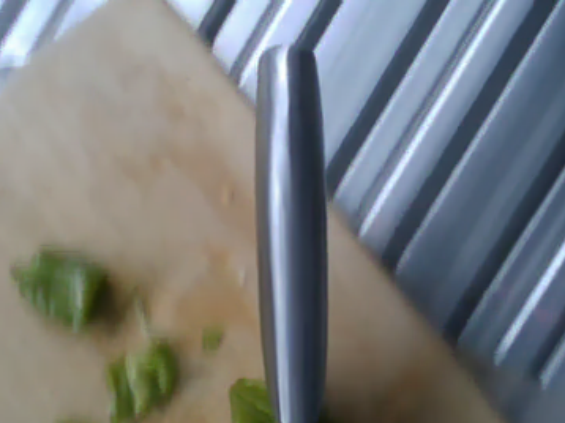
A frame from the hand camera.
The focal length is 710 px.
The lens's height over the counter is 12.1 inches.
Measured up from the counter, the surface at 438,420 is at 0.7 inches.
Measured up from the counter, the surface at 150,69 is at 0.7 inches.
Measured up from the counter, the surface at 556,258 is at 0.0 inches.
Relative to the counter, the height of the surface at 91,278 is 1.3 inches.
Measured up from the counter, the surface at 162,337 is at 0.7 inches.
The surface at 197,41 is 0.7 inches above the counter.
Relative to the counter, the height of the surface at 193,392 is 0.7 inches.
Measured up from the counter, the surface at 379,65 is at 0.0 inches.
